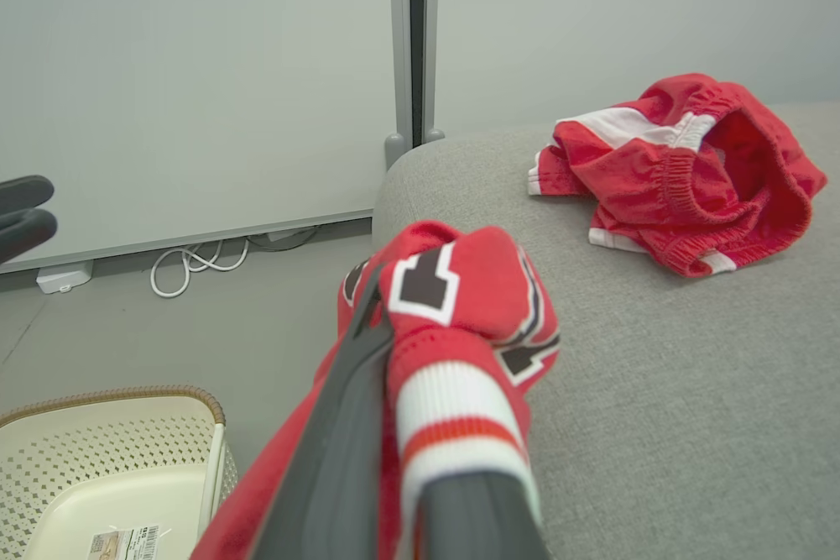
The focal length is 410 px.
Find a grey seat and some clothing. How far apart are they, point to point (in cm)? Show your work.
Grey seat: pixel (738, 399), depth ≈ 20.6 cm
Clothing: pixel (693, 166), depth ≈ 22.3 cm
Difference across the image ≈ 12.5 cm
Depth difference = 22.3 - 20.6 = 1.7 cm
Distance = √(difference across the image² + depth difference²) = √(12.5² + 1.7²) = 12.6 cm
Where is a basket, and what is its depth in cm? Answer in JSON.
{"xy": [92, 477], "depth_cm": 50.1}
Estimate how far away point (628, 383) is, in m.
0.219
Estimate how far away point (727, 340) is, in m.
0.230
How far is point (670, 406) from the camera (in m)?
0.207
